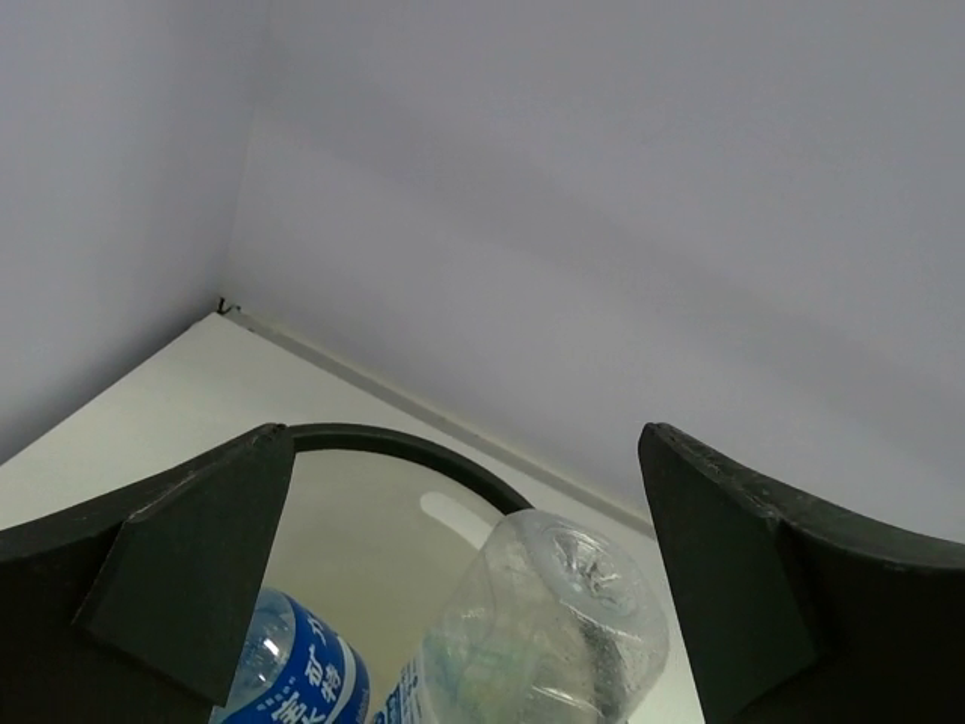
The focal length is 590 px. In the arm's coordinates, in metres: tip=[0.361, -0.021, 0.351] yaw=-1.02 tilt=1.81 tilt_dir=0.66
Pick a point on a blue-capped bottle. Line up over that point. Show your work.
Blue-capped bottle: at (299, 674)
Spot straight below the gripper: (315, 700)
Gap right in the picture ≈ -0.009 m
Gap up in the picture ≈ 0.005 m
Picture right, in the arm's axes = (cos(yaw), sin(yaw)) = (cos(-1.02), sin(-1.02)) = (0.523, -0.852)
Picture up, in the arm's axes = (-sin(yaw), cos(yaw)) = (0.852, 0.523)
Move = gap right × picture right + gap up × picture up = -0.009 × (0.523, -0.852) + 0.005 × (0.852, 0.523) = (0.000, 0.010) m
Goal = tip + move = (0.361, -0.021) + (0.000, 0.010) = (0.361, -0.011) m
Distance to move = √(0.000² + 0.010²) = 0.010 m
Already lined up (within 0.02 m)? 0.010 < 0.02, so yes
